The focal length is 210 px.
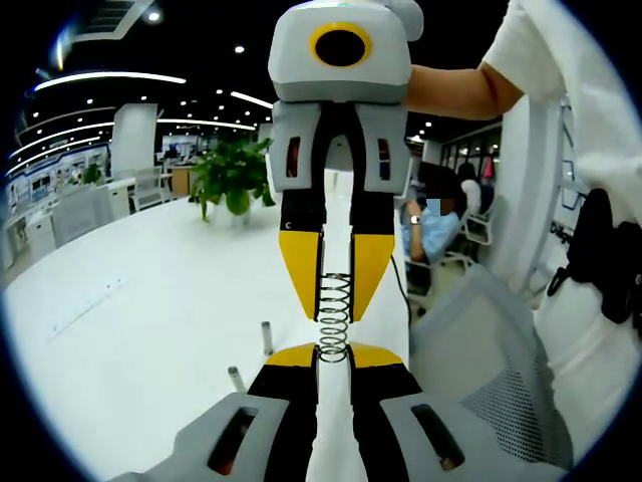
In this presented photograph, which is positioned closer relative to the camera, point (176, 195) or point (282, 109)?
point (282, 109)

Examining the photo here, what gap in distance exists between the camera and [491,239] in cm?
190.9

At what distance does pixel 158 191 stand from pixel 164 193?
0.14 m

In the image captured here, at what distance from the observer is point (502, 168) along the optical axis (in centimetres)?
193.6

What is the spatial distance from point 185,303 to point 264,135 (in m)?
6.34

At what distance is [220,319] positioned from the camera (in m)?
0.31

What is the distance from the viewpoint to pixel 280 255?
1.784ft

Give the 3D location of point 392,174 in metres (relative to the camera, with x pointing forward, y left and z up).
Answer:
(0.108, -0.035, 0.038)

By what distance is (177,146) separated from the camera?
14.420 ft

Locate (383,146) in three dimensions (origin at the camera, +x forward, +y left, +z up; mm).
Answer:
(109, -31, 56)

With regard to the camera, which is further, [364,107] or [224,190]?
[224,190]

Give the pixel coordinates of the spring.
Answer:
(333,312)

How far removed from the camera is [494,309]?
0.21m

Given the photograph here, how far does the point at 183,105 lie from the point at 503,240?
24.548 ft

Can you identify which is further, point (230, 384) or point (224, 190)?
point (224, 190)

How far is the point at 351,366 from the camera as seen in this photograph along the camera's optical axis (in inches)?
3.32

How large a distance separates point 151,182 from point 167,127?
11.774 feet

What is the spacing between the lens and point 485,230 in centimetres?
200.0
